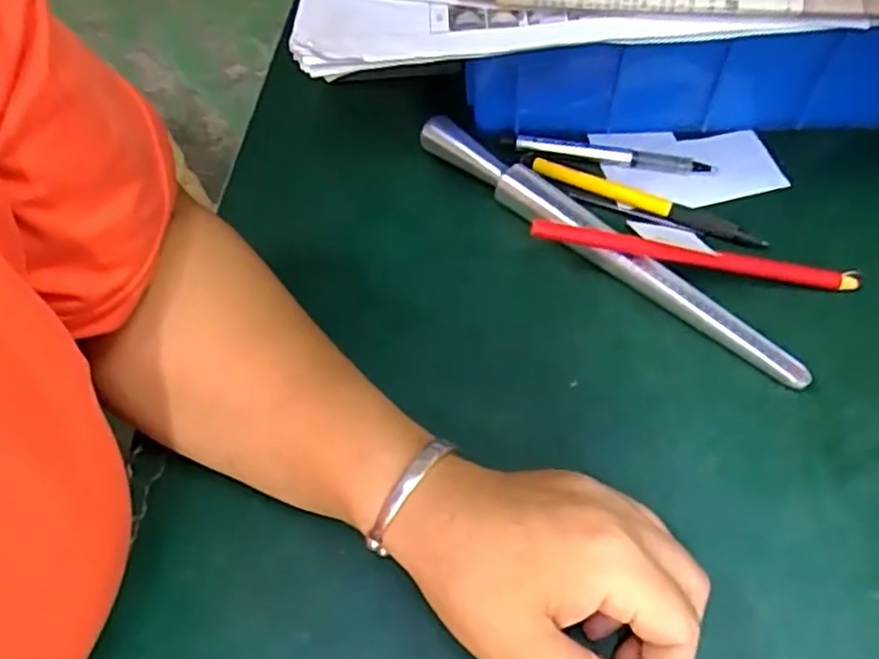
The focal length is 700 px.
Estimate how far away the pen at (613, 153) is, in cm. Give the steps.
Opposite edges: (513, 142), (715, 170)
Physical size across the line of sight ≈ 12.0 cm
Size in pixels = √((715 - 513)² + (170 - 142)²) = 204 px
Depth = focal length × physical size / size in pixels = 700 × 12.0 / 204 = 41.2 cm
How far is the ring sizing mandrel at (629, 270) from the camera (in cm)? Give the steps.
Opposite edges: (424, 126), (810, 382)
Physical size across the line of sight ≈ 24.5 cm
Size in pixels = √((810 - 424)² + (382 - 126)²) = 463 px
Depth = focal length × physical size / size in pixels = 700 × 24.5 / 463 = 37.0 cm
